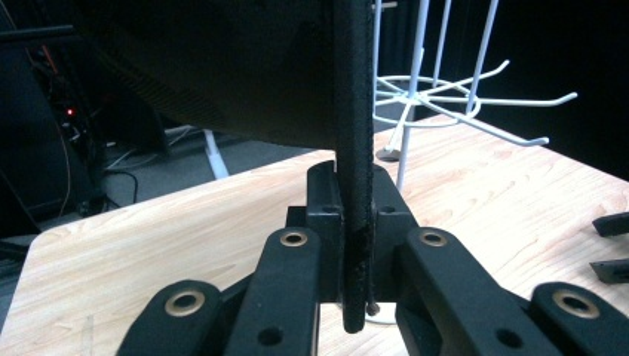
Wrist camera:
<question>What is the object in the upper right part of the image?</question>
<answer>It is a white wire rack with several hooked arms.</answer>
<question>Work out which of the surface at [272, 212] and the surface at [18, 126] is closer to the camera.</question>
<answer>surface at [272, 212]</answer>
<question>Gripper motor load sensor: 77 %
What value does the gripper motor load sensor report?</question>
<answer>The gripper motor load sensor reports 77 %.</answer>
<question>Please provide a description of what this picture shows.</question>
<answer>A black gripper grasps a dark, cap-like item by its thin edge above a light wooden table, with a white wire rack standing behind it.</answer>
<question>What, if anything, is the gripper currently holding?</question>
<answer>The gripper is holding the thin edge of a dark item that appears to be a cap.</answer>
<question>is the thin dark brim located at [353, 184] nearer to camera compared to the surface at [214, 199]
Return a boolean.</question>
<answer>true</answer>
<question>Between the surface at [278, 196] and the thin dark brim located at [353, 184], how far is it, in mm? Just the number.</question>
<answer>419</answer>
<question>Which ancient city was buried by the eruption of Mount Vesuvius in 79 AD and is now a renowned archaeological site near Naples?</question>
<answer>The city was Pompeii.</answer>
